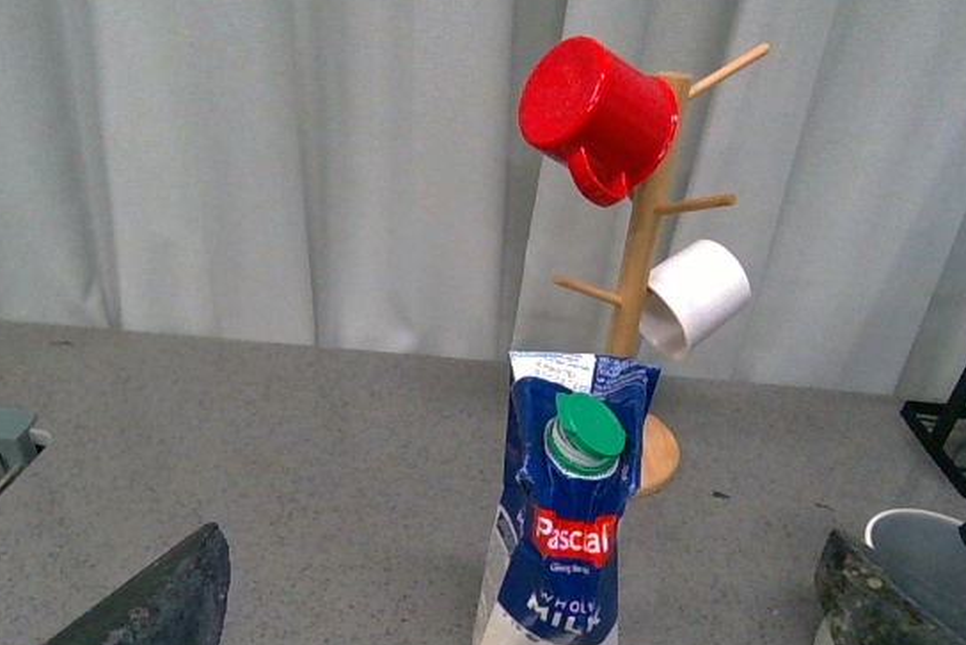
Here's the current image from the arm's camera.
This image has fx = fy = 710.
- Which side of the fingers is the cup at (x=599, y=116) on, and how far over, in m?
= right by 0.07
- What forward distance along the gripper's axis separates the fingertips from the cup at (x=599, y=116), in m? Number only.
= 0.35
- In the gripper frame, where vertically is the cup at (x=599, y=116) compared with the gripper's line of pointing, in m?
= up by 0.02
